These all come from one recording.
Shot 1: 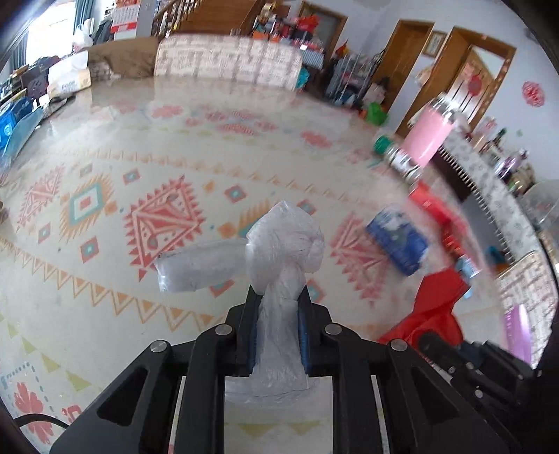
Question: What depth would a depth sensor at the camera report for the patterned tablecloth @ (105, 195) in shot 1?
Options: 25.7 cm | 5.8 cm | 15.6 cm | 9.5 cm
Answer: 15.6 cm

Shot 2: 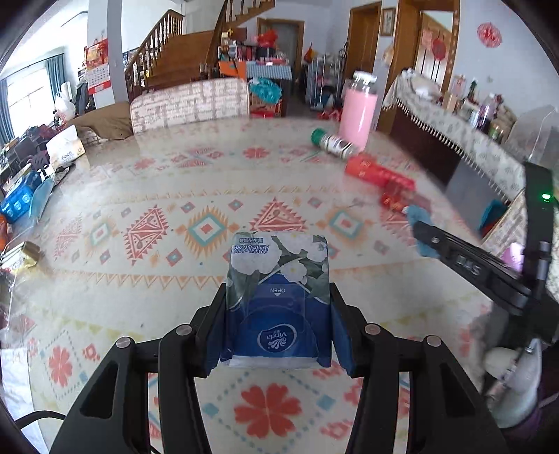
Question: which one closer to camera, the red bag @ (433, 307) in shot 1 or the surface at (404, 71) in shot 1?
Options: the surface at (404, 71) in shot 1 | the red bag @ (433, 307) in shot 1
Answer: the red bag @ (433, 307) in shot 1

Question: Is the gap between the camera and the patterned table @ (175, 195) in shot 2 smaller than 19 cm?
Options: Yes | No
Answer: No

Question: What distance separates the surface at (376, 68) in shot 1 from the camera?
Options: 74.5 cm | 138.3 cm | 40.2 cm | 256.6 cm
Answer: 256.6 cm

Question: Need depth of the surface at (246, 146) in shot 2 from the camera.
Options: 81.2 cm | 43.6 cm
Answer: 43.6 cm

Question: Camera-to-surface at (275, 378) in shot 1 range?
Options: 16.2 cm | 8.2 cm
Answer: 8.2 cm

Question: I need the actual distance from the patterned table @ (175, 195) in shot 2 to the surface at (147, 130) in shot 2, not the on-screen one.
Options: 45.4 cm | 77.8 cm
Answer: 45.4 cm

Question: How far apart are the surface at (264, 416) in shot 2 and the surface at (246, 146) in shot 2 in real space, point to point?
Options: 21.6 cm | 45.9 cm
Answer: 45.9 cm

